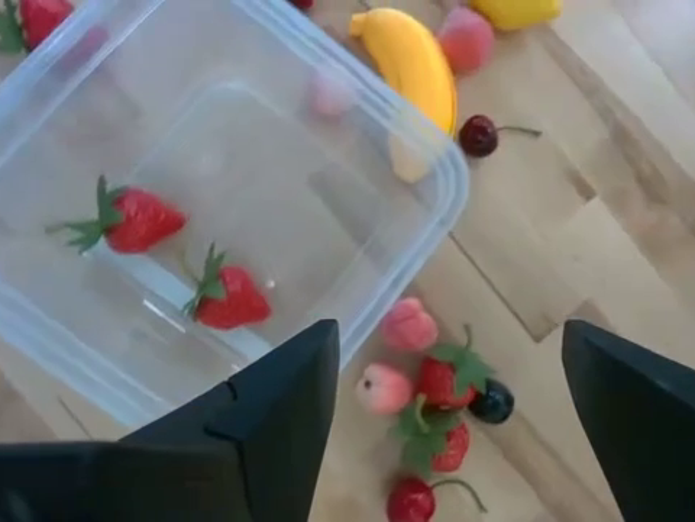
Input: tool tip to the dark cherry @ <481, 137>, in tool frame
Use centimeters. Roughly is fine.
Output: right by 2 centimeters / up by 3 centimeters / forward by 17 centimeters
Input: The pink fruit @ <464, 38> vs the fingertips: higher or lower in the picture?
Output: higher
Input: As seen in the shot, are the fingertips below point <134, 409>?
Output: no
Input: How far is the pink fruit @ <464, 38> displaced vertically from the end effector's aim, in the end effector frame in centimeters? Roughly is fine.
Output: up by 8 centimeters
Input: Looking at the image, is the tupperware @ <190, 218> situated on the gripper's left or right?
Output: left
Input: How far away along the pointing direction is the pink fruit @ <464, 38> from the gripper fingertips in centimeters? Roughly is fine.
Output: 19 centimeters
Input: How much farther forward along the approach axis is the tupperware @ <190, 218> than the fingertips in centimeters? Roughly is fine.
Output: 15 centimeters
